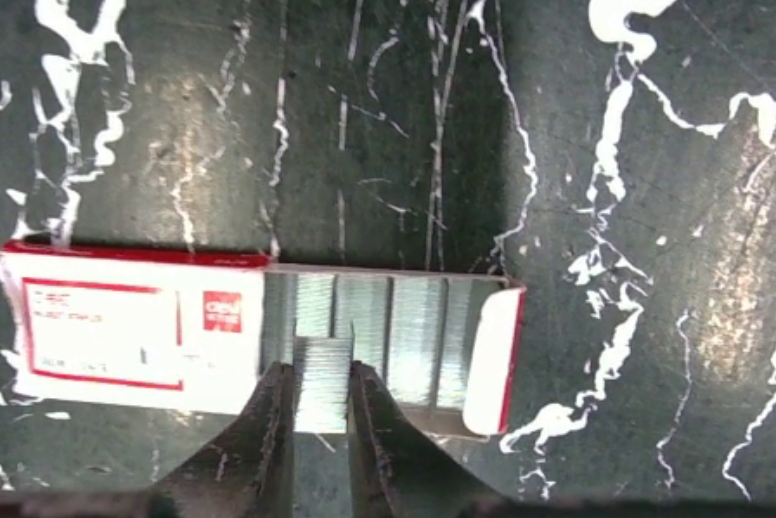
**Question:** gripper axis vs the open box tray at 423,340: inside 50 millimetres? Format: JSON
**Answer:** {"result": true}

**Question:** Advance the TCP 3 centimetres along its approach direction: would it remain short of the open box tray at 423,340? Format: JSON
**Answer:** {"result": false}

